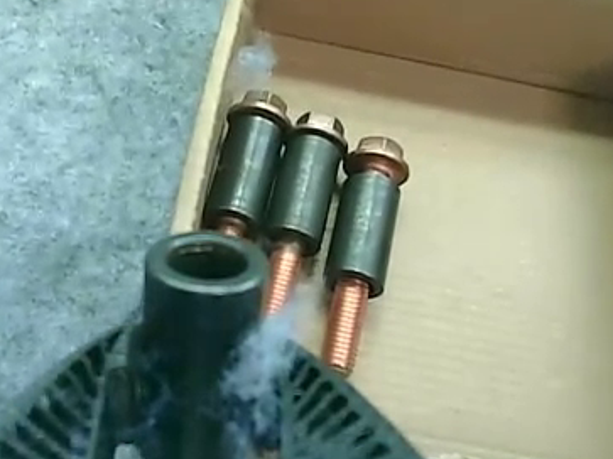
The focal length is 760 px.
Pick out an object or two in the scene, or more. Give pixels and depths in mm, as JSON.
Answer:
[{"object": "black sleeve", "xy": [206, 289], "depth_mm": 101}]

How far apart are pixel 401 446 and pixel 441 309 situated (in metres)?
0.140

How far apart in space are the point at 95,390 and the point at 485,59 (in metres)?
0.210

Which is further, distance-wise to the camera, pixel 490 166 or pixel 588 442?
pixel 490 166

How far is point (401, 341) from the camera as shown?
22.8 centimetres

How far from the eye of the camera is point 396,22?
26.3 cm

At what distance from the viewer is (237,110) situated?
0.762 feet

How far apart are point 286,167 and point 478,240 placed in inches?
2.66

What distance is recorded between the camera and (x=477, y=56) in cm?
27.3

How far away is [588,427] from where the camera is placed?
8.96 inches

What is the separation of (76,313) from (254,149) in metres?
0.070

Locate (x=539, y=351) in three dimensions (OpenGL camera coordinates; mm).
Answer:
(69, -36, -235)

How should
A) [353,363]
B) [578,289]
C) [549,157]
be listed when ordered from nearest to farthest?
[353,363] → [578,289] → [549,157]

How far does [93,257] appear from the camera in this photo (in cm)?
22.1

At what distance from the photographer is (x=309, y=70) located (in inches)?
10.56

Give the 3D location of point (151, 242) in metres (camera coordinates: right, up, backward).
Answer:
(-0.047, -0.004, -0.227)

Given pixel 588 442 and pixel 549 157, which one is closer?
pixel 588 442

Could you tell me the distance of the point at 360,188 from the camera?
0.231 meters
